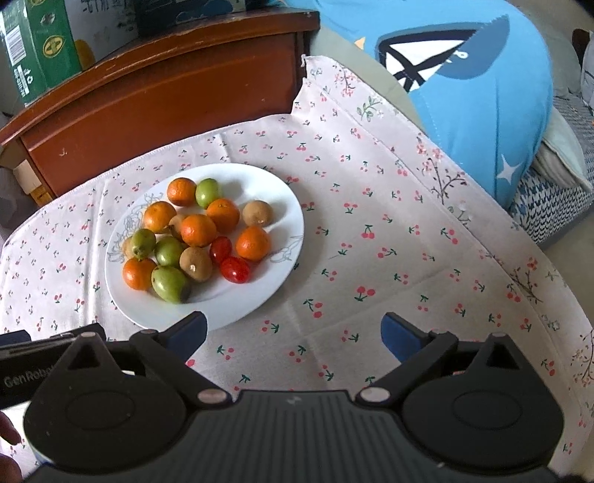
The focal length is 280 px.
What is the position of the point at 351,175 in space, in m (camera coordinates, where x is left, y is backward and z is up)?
(-0.067, -0.308, 0.087)

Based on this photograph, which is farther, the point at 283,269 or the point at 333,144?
the point at 333,144

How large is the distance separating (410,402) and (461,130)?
0.19 m

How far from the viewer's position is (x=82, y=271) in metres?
0.25

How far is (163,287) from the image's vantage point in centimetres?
20.4

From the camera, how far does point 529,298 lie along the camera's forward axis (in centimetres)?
16.8

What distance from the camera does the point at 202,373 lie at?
7.35 inches

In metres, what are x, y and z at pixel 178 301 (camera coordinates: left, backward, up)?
(0.094, -0.209, -0.042)

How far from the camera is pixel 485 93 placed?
0.426 feet

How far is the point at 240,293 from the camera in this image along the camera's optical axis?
0.710 ft

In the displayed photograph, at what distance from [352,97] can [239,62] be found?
16.6cm

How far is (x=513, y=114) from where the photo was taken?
124 mm

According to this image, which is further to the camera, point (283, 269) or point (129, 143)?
point (129, 143)

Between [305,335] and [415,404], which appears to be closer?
[415,404]

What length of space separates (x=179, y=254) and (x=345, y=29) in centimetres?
29.5

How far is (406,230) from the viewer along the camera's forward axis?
10.13 inches

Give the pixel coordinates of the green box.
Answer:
(35, 48)

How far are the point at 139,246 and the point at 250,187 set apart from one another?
0.441 feet
